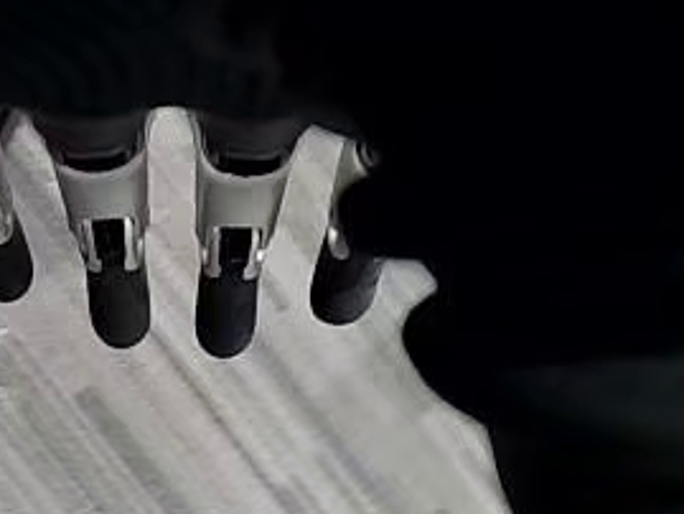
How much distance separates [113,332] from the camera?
18.2 centimetres

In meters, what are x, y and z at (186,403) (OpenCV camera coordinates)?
(-0.163, 0.152, 0.828)

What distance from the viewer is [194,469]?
0.793m

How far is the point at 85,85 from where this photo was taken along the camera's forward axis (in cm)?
8.3

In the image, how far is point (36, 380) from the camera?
2.381ft

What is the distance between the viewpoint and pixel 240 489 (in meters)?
0.817

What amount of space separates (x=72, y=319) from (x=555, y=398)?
78.3 centimetres

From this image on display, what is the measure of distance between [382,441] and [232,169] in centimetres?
89.1

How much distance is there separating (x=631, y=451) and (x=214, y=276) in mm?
111

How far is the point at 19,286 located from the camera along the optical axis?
16.3 cm

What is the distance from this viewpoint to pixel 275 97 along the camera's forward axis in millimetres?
77

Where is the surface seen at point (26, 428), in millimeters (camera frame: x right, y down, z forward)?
(-292, 154, 693)

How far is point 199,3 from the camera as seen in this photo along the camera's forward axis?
0.070 m

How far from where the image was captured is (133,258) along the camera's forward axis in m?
0.163

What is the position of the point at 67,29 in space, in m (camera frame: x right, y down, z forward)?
(-0.026, -0.021, 0.076)
